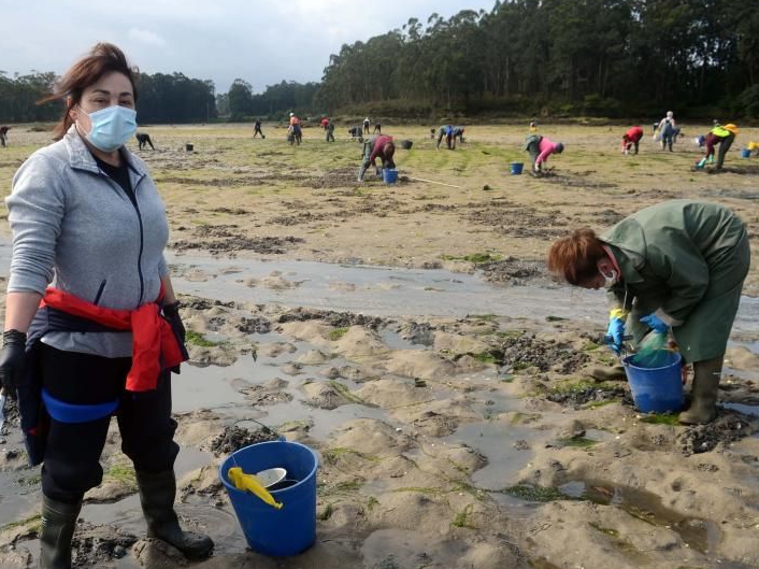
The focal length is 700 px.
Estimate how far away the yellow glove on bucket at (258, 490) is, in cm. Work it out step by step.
Opposite edges: (227, 475), (282, 504)
True span ~ 25.8 cm
Span in the image = sqrt((282 - 227)**2 + (504 - 475)**2) = 62 px
Distance from the camera = focal length * true span / span in the image = 700 * 25.8 / 62 = 291.3 cm
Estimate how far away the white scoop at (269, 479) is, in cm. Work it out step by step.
Opposite edges: (259, 483), (286, 469)
True span ~ 13.9 cm
Span in the image = sqrt((286 - 259)**2 + (483 - 469)**2) = 30 px
Distance from the camera = focal length * true span / span in the image = 700 * 13.9 / 30 = 324.3 cm
